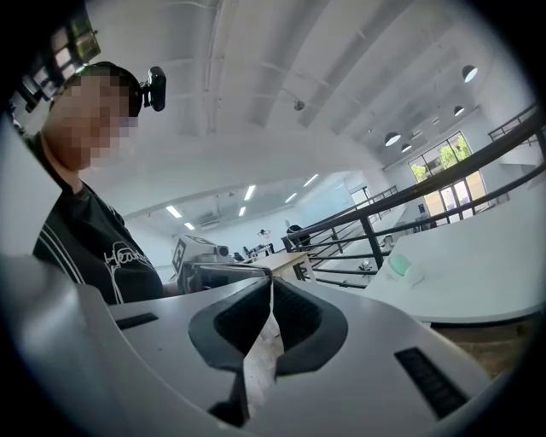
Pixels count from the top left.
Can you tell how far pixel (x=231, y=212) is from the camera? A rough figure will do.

22 ft

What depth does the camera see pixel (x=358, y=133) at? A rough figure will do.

14 ft

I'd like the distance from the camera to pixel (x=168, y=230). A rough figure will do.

19 ft

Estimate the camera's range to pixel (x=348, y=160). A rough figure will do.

13 ft

